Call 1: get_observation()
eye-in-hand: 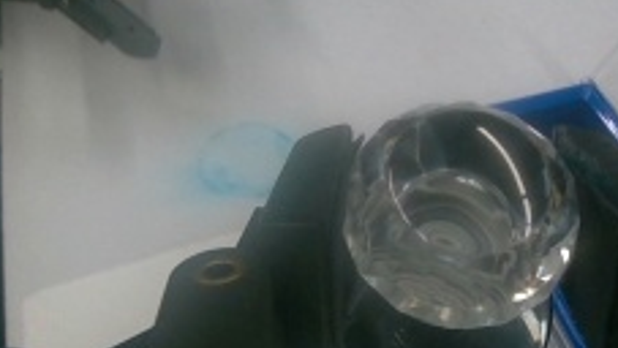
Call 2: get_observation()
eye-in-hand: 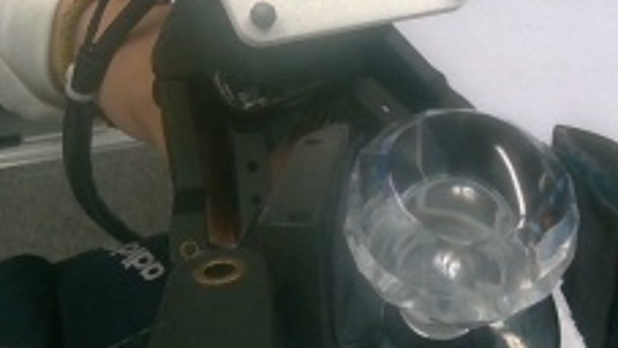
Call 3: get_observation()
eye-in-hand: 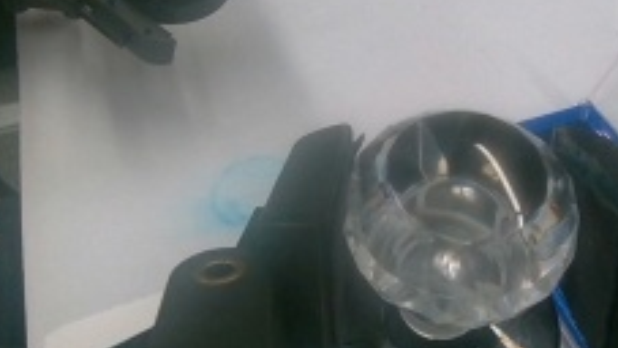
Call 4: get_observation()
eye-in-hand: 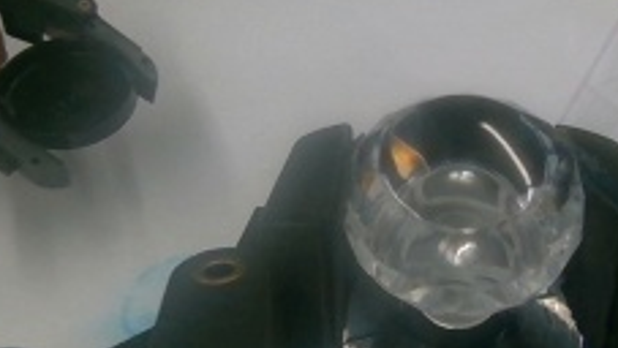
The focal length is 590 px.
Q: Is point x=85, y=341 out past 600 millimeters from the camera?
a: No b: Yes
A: a
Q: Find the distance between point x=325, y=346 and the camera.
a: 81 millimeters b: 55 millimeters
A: a
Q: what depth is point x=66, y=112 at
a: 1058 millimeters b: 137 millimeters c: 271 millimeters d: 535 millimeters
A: c
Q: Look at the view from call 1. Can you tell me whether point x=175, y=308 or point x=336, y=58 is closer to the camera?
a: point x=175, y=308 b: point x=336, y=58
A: a
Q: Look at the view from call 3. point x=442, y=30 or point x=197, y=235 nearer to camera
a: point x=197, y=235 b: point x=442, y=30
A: a
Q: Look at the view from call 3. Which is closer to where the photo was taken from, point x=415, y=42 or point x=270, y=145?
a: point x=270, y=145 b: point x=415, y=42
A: a
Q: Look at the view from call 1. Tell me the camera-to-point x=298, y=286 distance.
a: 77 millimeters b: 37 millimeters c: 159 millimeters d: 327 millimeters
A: a
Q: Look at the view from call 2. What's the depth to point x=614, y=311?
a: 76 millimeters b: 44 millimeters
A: a
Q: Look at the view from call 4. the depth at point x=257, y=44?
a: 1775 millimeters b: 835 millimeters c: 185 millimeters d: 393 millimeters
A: d
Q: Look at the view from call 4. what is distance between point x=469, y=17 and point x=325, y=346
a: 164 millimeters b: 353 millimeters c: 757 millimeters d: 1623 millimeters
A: b
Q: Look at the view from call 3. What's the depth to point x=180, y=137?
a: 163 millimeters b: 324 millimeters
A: b
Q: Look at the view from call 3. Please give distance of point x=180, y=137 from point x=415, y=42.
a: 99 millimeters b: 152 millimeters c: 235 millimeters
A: b
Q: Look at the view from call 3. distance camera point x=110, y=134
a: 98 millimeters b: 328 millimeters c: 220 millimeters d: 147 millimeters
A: b
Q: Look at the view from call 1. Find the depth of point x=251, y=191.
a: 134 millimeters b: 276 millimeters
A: b
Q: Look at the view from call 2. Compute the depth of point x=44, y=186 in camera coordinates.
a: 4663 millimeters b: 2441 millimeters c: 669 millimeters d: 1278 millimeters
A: d
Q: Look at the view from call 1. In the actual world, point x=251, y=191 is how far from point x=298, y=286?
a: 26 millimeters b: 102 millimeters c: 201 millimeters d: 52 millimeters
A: c
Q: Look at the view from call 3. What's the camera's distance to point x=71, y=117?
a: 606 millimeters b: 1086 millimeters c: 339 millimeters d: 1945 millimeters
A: c
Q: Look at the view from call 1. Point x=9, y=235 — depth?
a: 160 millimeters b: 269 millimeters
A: b
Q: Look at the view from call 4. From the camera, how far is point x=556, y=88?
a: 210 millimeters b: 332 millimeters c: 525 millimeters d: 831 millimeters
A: b
